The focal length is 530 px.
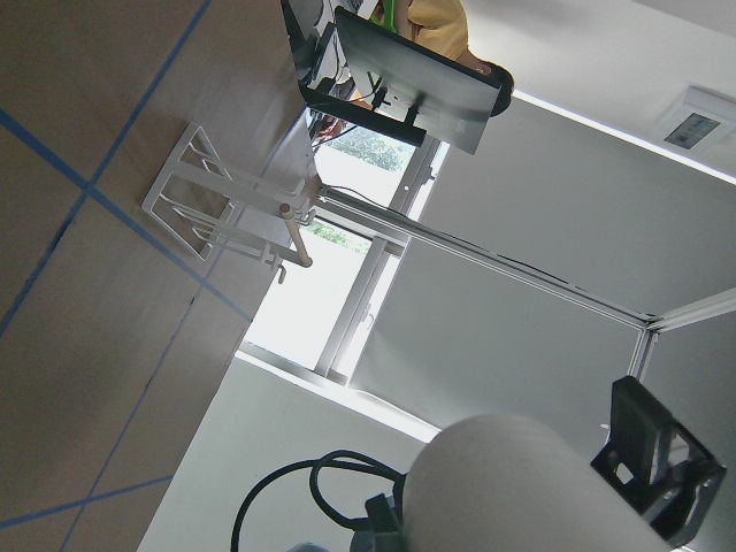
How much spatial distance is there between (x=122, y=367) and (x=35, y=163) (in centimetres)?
39.7

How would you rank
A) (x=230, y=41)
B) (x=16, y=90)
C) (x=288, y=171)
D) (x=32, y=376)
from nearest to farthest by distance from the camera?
(x=16, y=90), (x=32, y=376), (x=230, y=41), (x=288, y=171)

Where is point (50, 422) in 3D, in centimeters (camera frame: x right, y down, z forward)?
(-40.0, 18.0, 66.9)

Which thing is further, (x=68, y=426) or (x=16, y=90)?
(x=68, y=426)

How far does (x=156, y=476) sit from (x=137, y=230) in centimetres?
67.8

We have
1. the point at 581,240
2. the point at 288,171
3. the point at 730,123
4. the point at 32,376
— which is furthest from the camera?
the point at 581,240

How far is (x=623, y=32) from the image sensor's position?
213.6 cm

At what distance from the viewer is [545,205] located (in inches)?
107.49

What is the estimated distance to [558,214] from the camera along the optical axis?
8.916 feet

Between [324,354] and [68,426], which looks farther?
[324,354]

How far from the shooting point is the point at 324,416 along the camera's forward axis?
7.852ft

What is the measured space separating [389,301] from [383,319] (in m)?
0.090

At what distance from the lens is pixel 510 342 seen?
2525mm

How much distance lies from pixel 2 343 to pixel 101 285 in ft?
0.464

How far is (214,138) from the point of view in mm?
776

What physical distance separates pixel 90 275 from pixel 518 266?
3.279ft

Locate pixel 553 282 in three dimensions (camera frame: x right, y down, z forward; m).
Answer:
(0.460, 0.008, 1.330)

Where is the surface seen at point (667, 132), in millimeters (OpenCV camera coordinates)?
(1372, -672, 2449)

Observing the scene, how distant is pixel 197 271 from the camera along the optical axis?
90.7 centimetres

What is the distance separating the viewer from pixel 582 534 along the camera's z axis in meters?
0.216

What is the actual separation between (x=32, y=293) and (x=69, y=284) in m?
0.054

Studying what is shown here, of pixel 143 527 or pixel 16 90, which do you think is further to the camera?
pixel 143 527

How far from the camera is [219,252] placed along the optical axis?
0.957 meters
